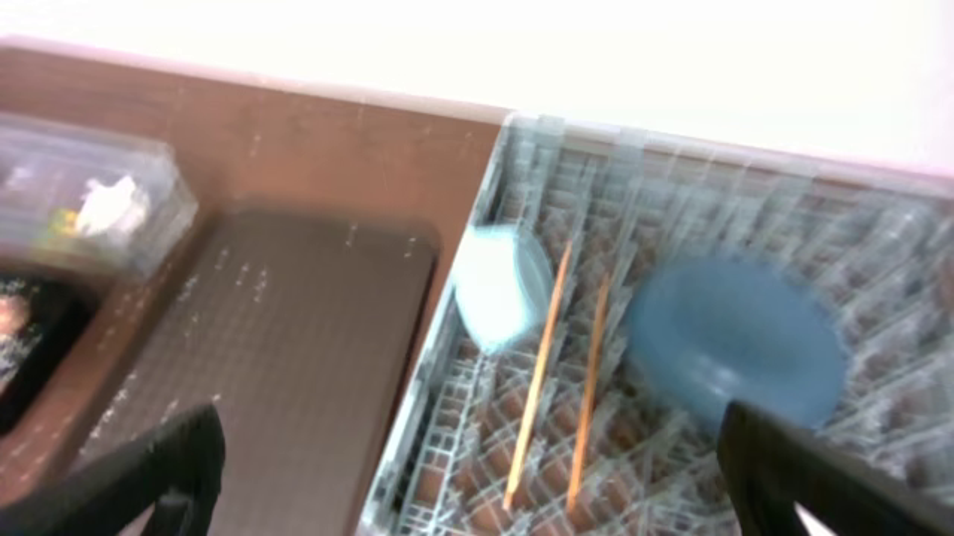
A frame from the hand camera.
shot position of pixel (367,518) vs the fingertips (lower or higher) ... lower
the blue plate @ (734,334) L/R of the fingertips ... right
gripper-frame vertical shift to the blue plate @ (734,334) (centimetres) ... 15.1 down
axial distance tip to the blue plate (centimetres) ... 27.6
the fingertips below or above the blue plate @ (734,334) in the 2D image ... below
